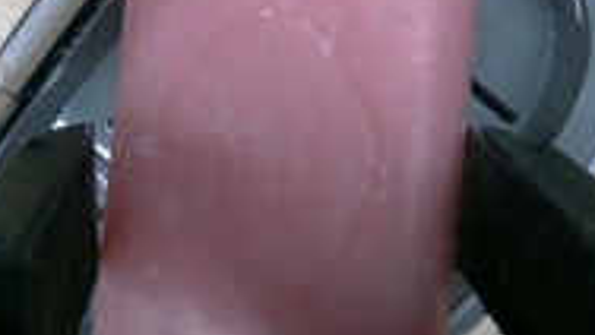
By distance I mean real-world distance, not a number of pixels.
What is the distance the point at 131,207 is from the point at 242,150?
0.65 inches

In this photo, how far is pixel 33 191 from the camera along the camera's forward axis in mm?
77

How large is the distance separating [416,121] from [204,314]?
35 millimetres

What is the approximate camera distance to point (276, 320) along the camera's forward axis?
0.085 metres

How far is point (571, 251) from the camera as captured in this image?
77mm

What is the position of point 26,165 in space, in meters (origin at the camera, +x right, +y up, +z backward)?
(-0.034, 0.000, -0.082)

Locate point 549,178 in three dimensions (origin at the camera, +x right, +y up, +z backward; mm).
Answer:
(29, -1, -84)

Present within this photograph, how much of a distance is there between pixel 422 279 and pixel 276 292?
0.057 ft

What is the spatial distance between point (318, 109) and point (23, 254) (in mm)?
36

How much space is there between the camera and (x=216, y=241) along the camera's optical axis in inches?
3.34

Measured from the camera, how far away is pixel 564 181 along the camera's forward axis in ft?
0.276

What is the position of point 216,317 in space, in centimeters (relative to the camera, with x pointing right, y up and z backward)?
(-1.0, -1.9, -8.6)

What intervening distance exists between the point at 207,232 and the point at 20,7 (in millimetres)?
99

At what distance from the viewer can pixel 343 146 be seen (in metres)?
0.082

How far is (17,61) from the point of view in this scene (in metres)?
0.107

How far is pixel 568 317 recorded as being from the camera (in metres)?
0.078

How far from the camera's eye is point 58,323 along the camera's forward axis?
77mm
